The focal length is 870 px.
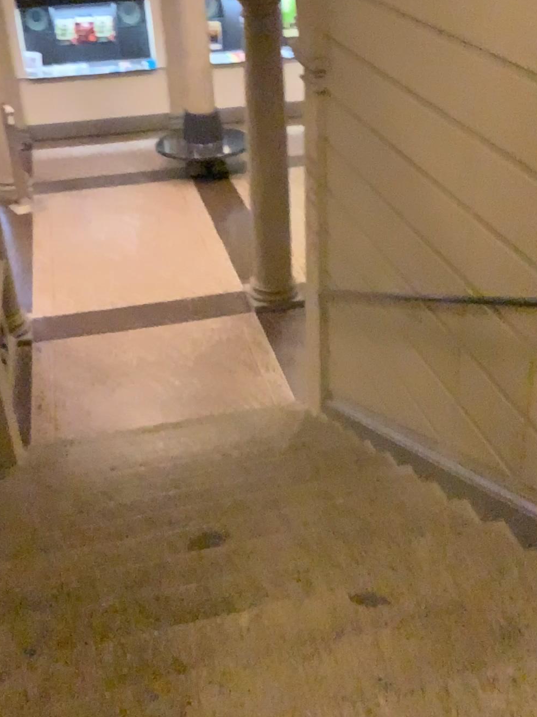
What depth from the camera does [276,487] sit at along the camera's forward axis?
4.49m

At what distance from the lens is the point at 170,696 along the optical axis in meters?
2.50

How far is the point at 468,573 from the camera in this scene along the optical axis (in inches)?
120

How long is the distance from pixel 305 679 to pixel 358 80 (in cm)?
316

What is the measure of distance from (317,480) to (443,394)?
89 cm

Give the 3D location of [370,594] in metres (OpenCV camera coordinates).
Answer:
(0.35, 0.81, 3.00)

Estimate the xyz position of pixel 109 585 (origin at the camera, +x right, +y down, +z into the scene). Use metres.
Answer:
(-0.61, 0.88, 3.41)

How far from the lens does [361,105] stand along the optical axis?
14.9 ft

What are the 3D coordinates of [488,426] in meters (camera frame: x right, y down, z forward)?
(0.92, 0.29, 3.63)

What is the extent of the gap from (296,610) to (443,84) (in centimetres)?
211

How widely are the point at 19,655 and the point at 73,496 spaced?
1887 millimetres

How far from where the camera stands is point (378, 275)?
467 cm

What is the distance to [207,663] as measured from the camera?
266 centimetres

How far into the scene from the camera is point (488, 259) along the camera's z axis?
3368 mm

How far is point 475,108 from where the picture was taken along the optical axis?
3241mm

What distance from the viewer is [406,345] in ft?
14.5
